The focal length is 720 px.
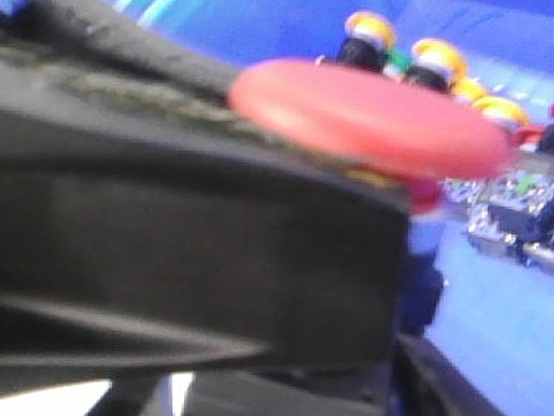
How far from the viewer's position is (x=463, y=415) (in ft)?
0.290

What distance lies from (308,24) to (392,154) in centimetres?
49.2

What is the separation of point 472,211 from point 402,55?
15.3cm

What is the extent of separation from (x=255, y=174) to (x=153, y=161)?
11mm

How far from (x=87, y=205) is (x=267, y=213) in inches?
0.84

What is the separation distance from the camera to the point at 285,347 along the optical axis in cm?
8.7

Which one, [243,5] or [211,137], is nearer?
[211,137]

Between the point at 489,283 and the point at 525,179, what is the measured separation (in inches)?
2.90

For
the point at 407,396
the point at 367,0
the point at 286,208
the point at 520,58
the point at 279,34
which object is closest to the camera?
the point at 286,208

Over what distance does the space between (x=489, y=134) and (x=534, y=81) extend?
436mm

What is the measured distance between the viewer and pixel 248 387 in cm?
9.8

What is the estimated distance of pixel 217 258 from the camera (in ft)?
0.276

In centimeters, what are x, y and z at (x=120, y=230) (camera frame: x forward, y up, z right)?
(8.5, -0.3, -1.8)

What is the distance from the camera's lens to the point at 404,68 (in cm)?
52.4

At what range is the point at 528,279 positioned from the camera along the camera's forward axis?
1.363 feet

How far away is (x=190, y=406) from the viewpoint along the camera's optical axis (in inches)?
3.95

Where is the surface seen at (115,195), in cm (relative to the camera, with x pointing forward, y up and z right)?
(8.3, 0.1, -1.9)

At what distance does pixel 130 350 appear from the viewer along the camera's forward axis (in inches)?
3.49

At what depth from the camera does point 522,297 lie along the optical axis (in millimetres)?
411

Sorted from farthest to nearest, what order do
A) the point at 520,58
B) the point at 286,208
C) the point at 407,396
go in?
the point at 520,58 → the point at 407,396 → the point at 286,208

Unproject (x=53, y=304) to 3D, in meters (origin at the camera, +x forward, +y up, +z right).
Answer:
(0.091, -0.012, -0.028)

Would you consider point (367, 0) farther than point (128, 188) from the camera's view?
Yes
